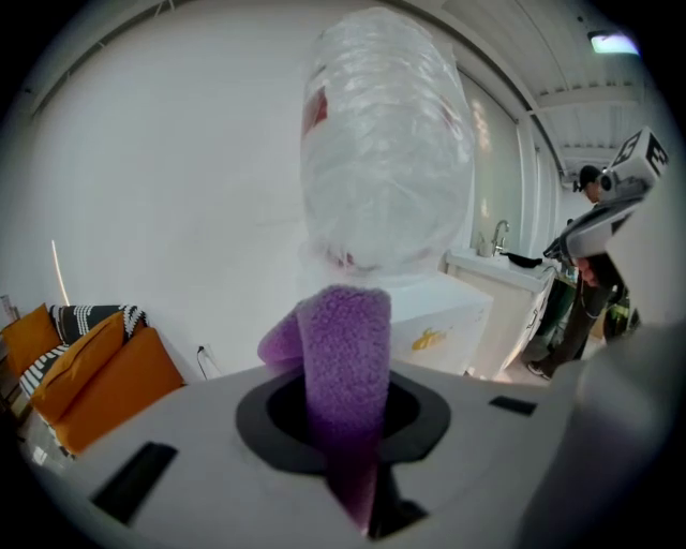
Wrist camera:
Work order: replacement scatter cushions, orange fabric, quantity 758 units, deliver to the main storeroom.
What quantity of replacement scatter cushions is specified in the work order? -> The work order specifies 758 units.
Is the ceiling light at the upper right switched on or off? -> The ceiling light is switched on.
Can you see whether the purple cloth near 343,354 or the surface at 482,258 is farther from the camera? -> The surface at 482,258 is more distant.
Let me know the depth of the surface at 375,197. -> 15.5 cm, roughly.
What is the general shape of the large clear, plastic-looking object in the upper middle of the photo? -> It is roughly cylindrical with a rounded end.
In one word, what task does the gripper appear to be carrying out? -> Wiping
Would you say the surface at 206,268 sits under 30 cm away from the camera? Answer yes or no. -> No
